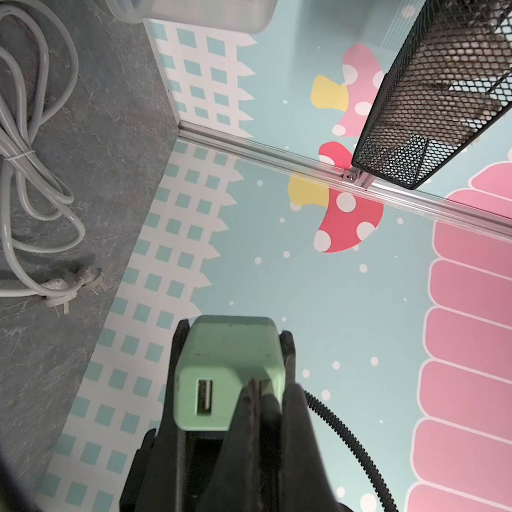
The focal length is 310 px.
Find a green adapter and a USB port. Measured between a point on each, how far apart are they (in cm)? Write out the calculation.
Green adapter: pixel (230, 354), depth ~ 11.6 cm
USB port: pixel (205, 385), depth ~ 10.9 cm
Difference across the image ~ 1.1 cm
Depth difference = 11.6 - 10.9 = 0.7 cm
Total distance = sqrt(difference across the image**2 + depth difference**2) = sqrt(1.1**2 + 0.7**2) = 1.3 cm
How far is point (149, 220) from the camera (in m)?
0.700
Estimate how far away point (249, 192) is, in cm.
73.4
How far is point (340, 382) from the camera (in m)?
0.621
